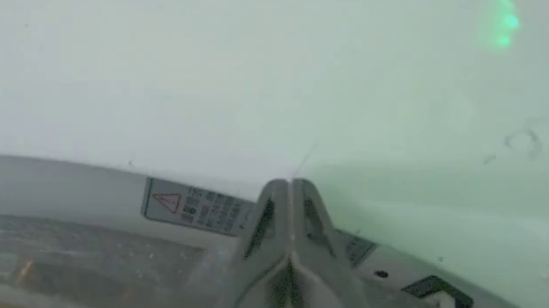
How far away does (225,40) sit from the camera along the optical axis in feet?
0.275

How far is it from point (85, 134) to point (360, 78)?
70 mm

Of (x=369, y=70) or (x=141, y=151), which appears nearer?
(x=369, y=70)

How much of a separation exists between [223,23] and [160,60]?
17mm

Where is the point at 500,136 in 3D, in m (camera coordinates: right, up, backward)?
(0.046, 0.003, -0.086)

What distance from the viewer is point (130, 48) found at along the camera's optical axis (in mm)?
90

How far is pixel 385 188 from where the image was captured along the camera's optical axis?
102 millimetres

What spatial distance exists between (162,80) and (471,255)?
8.8 cm

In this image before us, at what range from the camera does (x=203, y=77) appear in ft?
0.299

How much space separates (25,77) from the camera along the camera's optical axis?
0.101m

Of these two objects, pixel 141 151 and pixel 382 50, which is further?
pixel 141 151

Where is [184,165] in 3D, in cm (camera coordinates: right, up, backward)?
(-2.3, -0.3, -11.0)

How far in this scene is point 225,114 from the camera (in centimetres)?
9.6

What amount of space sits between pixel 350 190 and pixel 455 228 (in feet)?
0.093

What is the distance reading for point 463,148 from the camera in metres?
0.090

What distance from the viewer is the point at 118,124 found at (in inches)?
4.13

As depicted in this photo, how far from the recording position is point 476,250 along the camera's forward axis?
0.359 feet

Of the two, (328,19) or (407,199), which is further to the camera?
(407,199)

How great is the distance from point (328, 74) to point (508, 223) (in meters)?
0.058

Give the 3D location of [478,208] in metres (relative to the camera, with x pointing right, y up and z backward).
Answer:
(0.048, -0.013, -0.100)

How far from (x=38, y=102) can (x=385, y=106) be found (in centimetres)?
8.2
